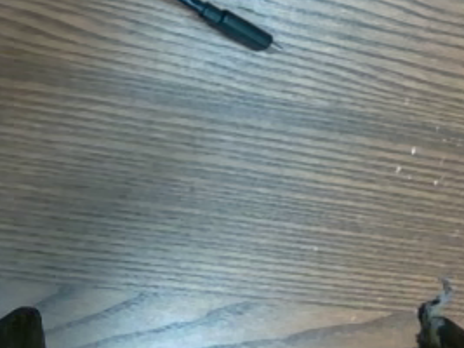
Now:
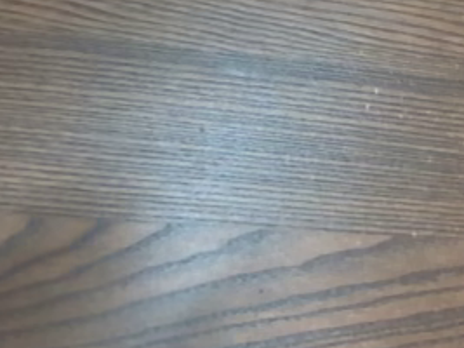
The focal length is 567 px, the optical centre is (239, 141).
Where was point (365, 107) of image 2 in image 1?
[396, 169]
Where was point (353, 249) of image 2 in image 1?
[346, 325]
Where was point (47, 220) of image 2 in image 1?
[1, 283]
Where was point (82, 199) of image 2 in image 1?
[42, 262]
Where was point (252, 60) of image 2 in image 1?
[267, 104]
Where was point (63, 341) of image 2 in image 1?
out of view
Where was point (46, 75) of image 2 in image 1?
out of view
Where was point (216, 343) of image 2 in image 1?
out of view
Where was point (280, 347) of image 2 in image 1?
out of view
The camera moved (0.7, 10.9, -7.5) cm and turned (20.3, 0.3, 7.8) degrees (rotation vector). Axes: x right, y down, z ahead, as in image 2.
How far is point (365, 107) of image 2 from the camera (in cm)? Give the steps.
Same point in image 1: (396, 169)
Lens distortion: small
With the camera's turn undone = (396, 169) rotated by (-20.3, -0.3, -7.8) degrees = (422, 358)
Disparity in y = 358 - 107 = 251 px
Pixels from centre = 358 - 141 = 217 px
Depth = (focal length * move down - pixels from centre * move ahead) / disparity = (567 * 10.9 - 217 * (-7.5)) / 251 = (6180.3 - (-1627.5)) / 251 = 7807.8 / 251 = 31.1 cm
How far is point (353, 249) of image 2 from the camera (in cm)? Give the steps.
Same point in image 1: (346, 325)
Lens distortion: small
With the camera's turn undone = (346, 325) rotated by (-20.3, -0.3, -7.8) degrees = (409, 566)
Disparity in y = 566 - 249 = 317 px
Pixels from centre = 566 - 141 = 425 px
Depth = (focal length * move down - pixels from centre * move ahead) / disparity = (567 * 10.9 - 425 * (-7.5)) / 317 = (6180.3 - (-3187.5)) / 317 = 9367.8 / 317 = 29.6 cm
